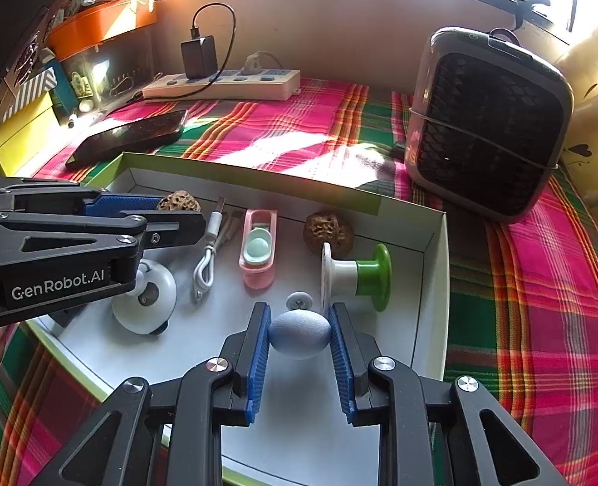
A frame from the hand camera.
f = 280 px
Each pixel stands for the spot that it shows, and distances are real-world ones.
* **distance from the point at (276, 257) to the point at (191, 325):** 2.5 inches.
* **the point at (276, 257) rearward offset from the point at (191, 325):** 1.1 inches.
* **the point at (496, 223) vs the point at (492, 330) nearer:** The point at (492, 330).
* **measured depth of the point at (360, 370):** 3.0 inches.
